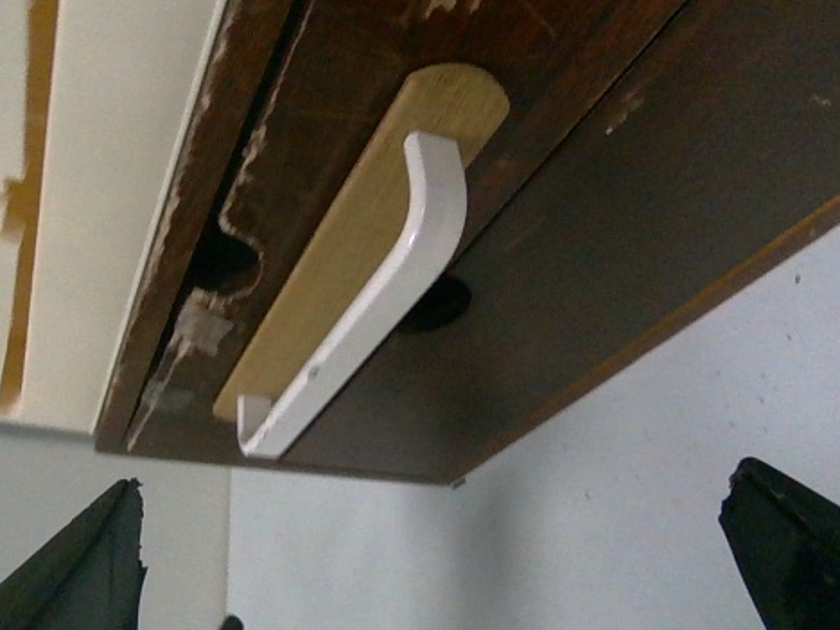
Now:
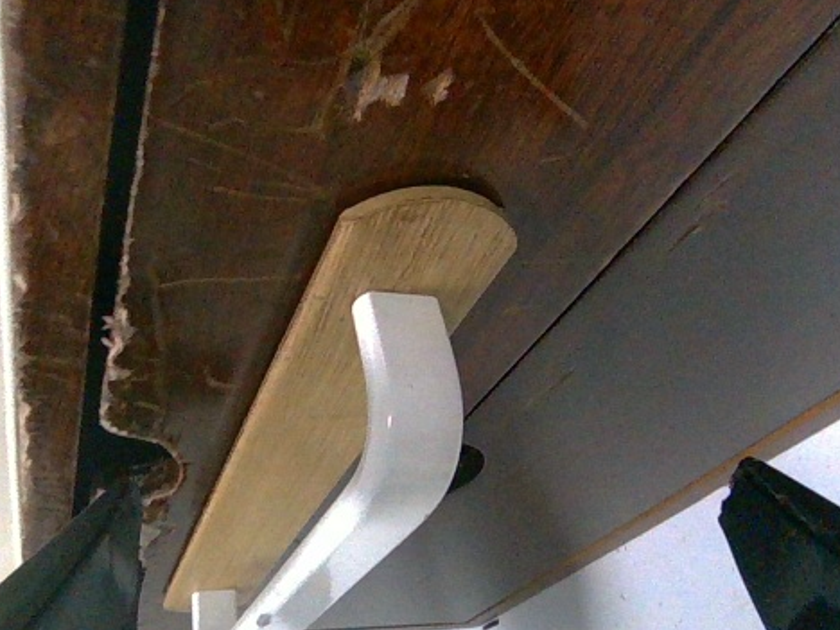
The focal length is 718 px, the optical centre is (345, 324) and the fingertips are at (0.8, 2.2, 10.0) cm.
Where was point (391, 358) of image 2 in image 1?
[428, 172]
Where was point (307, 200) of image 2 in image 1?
[389, 63]
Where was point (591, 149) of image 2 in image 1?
[557, 52]
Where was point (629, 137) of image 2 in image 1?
[580, 47]
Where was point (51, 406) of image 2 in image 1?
[193, 200]
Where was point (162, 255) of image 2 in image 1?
[298, 91]
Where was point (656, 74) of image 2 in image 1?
[596, 8]
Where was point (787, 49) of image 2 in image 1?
[671, 2]
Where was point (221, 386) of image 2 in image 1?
[306, 199]
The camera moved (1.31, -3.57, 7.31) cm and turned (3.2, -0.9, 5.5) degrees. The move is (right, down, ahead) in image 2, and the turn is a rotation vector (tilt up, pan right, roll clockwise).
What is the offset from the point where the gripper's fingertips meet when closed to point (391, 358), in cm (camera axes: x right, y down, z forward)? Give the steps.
Match in image 1: (428, 172)
Lens distortion: small
Corrected for the turn = (428, 172) rotated by (-3.2, 0.9, -5.5) degrees = (426, 205)
Disparity in y = 205 - 358 = -153 px
Pixels from centre = 205 - 324 = -119 px
Depth = (focal length × move down - pixels from centre × move ahead) / disparity = (718 × (-3.57) - (-119) × 7.31) / (-153) = (-2563.26 - (-869.89)) / (-153) = -1693.37 / (-153) = 11.1 cm
Right of the camera = (x - centre x) × depth / focal length = (391 - 345) × 11.1 / 718 = 0.7 cm
Down from the camera = (y - centre y) × depth / focal length = (358 - 324) × 11.1 / 718 = 0.5 cm
From the fingertips = (right, down, depth) - fingertips = (0.7, 0.5, 11.1) - (0.8, 2.2, 10.0) = (-0.1, -1.7, 1.1) cm
Is that point where the fingertips would close? no
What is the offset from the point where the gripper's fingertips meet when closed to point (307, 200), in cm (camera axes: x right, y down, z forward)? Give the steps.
Match in image 1: (389, 63)
Lens distortion: small
Corrected for the turn = (389, 63) rotated by (-3.2, 0.9, -5.5) degrees = (377, 104)
Disparity in y = 104 - 200 = -96 px
Pixels from centre = 104 - 324 = -220 px
Depth = (focal length × move down - pixels from centre × move ahead) / disparity = (718 × (-3.57) - (-220) × 7.31) / (-96) = (-2563.26 - (-1608.2)) / (-96) = -955.06 / (-96) = 9.9 cm
Right of the camera = (x - centre x) × depth / focal length = (307 - 345) × 9.9 / 718 = -0.5 cm
Down from the camera = (y - centre y) × depth / focal length = (200 - 324) × 9.9 / 718 = -1.7 cm
From the fingertips = (right, down, depth) - fingertips = (-0.5, -1.7, 9.9) - (0.8, 2.2, 10.0) = (-1.3, -3.9, -0.1) cm
Is that point where the fingertips would close? no
